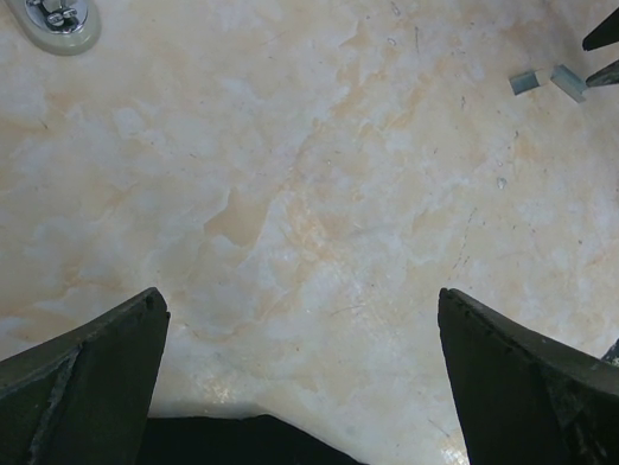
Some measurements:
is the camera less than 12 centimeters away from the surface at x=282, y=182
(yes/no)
No.
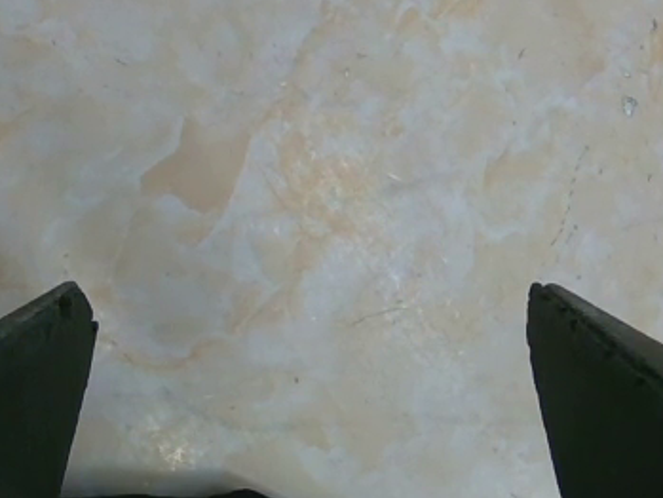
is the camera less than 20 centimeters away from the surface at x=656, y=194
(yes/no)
No.
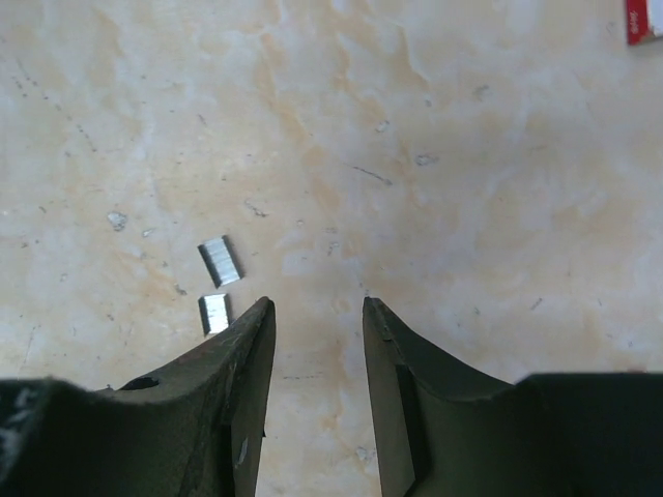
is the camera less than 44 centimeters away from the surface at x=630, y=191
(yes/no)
Yes.
